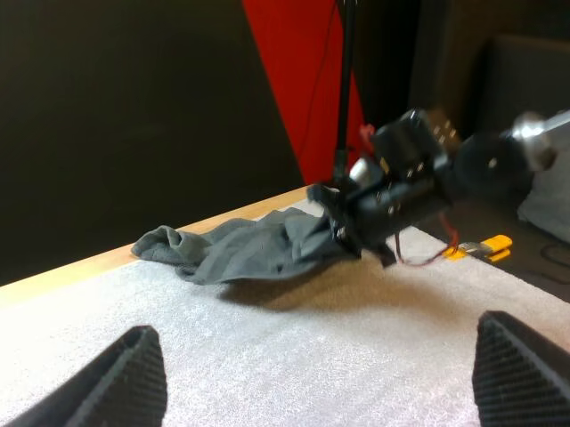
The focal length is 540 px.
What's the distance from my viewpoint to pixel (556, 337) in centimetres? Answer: 66.2 cm.
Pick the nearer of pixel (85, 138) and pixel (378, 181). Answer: Pixel (378, 181).
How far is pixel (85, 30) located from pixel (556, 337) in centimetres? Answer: 97.9 cm.
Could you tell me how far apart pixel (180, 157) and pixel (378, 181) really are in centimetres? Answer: 86.8 cm.
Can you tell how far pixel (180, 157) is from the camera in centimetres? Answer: 135.0 cm.
